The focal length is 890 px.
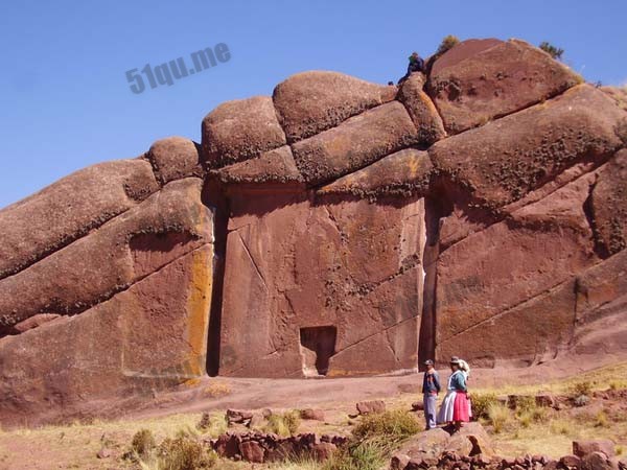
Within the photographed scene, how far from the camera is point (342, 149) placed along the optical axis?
872 inches

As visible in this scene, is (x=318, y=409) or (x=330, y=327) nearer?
(x=318, y=409)

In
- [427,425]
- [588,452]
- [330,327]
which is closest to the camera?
[588,452]

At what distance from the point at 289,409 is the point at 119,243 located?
292 inches

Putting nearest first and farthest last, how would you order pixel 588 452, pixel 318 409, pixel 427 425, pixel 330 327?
1. pixel 588 452
2. pixel 427 425
3. pixel 318 409
4. pixel 330 327

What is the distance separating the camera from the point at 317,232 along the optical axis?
72.1 ft

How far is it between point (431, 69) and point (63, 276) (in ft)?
36.0

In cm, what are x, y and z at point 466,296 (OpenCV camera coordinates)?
(348, 139, 2027)

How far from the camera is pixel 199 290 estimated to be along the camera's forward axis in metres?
22.4

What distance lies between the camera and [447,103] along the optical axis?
73.0 ft

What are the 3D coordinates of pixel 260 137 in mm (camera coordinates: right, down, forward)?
(-1350, -2499, 22797)

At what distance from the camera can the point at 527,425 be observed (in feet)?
49.6

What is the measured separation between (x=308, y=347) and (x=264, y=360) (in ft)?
3.66

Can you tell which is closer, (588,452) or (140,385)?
(588,452)

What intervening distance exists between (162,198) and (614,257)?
36.8 ft

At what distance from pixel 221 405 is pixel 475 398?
22.5 feet

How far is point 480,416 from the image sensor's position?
15961 millimetres

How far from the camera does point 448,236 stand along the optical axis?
20.8m

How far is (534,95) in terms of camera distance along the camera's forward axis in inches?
848

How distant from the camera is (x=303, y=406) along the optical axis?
1948 cm

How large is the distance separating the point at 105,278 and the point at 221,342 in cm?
344

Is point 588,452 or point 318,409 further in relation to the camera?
point 318,409

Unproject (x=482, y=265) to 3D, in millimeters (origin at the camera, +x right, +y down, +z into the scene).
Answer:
(3849, 703, 20328)
